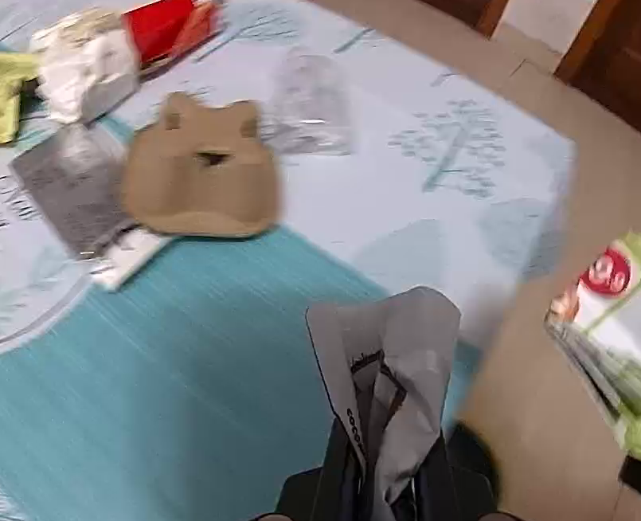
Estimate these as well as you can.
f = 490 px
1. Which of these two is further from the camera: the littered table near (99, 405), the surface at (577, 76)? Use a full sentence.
From the camera's viewpoint, the farther of the littered table near (99, 405) and the surface at (577, 76) is the surface at (577, 76).
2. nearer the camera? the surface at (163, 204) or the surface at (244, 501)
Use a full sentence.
In the comparison between the surface at (163, 204) and the surface at (244, 501), the closer to the camera is the surface at (244, 501).
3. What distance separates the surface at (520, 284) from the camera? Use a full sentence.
From the viewpoint of this photo, the surface at (520, 284) is 0.354 m away.
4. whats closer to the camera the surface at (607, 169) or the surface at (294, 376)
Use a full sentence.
Comparing the surface at (607, 169) and the surface at (294, 376), the smaller distance from the camera belongs to the surface at (294, 376).
